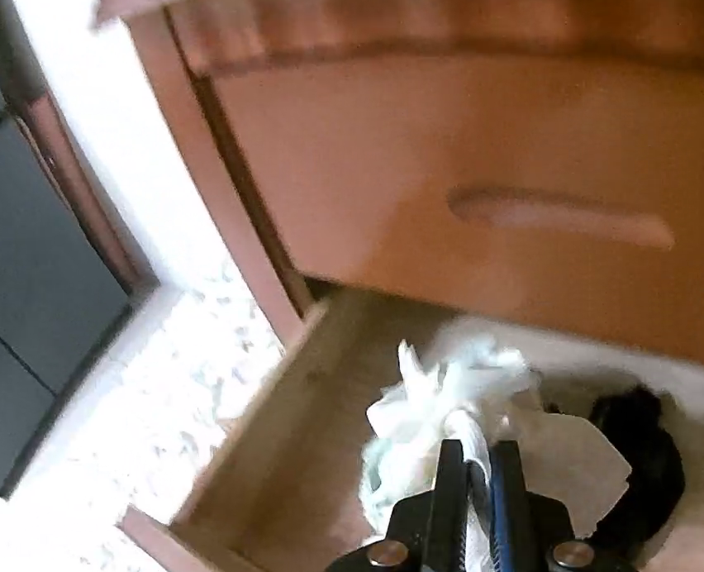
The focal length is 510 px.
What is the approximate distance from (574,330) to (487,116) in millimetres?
124

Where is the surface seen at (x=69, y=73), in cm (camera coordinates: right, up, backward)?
(-80.5, 57.1, -115.0)

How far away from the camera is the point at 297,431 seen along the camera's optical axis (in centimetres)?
35.8

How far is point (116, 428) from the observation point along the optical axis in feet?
2.271

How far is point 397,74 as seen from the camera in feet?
0.645

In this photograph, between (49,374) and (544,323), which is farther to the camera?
(49,374)

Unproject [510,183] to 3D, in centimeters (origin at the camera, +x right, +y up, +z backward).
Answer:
(6.6, 4.4, -20.4)

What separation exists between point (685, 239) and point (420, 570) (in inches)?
6.60

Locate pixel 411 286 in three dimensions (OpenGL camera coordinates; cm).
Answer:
(3.4, 0.0, -29.4)

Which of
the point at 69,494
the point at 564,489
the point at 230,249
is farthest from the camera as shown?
the point at 69,494

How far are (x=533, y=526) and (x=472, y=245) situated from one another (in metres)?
0.178

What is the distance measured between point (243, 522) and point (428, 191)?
0.822ft

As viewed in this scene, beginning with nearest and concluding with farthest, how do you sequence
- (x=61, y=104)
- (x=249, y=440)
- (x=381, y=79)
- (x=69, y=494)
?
(x=381, y=79) < (x=249, y=440) < (x=69, y=494) < (x=61, y=104)

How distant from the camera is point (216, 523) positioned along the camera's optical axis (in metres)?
0.300

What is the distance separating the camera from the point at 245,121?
0.892ft

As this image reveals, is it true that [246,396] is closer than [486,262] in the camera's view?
No

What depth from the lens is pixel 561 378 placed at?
1.114 ft

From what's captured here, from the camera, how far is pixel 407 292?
0.984 ft

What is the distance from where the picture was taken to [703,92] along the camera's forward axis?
12.7 centimetres

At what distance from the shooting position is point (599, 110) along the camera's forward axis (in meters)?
0.157

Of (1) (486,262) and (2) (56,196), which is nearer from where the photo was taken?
(1) (486,262)

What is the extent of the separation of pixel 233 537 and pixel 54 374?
1429 mm

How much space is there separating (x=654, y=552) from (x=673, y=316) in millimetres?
153
